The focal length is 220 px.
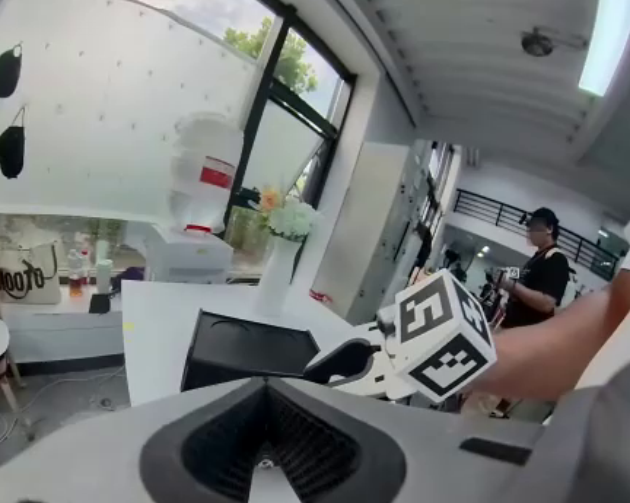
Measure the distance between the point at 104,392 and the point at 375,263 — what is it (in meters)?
2.049

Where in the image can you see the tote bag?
[31,280]

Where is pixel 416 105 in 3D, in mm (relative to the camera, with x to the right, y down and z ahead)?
(1318, -1794, 2494)

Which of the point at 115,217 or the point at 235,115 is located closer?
the point at 115,217

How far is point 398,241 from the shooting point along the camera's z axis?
84.07 inches

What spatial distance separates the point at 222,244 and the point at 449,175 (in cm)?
761.5

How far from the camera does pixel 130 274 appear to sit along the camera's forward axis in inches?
35.42

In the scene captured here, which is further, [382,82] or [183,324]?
[382,82]

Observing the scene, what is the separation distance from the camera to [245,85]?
1.283 meters

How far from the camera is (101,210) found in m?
0.840

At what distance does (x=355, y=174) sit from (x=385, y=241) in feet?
2.095

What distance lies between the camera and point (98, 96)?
25.52 inches

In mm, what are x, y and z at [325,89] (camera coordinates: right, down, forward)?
(165, -1523, 1886)

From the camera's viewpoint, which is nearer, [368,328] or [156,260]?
[368,328]

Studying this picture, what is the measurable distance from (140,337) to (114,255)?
3.829 ft

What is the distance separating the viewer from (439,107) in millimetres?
2478

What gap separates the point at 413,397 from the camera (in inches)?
7.33

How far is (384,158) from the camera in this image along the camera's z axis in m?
1.806
